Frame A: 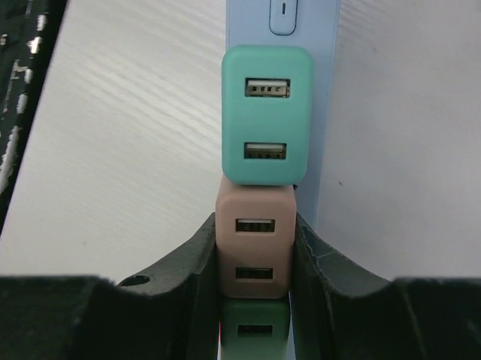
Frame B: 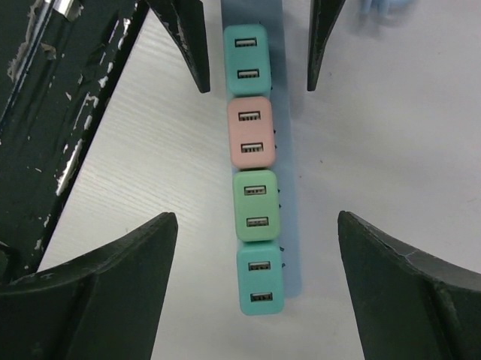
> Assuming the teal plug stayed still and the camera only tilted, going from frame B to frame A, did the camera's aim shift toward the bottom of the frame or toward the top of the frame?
Toward the bottom of the frame.
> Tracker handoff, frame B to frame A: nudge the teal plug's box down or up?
Up.
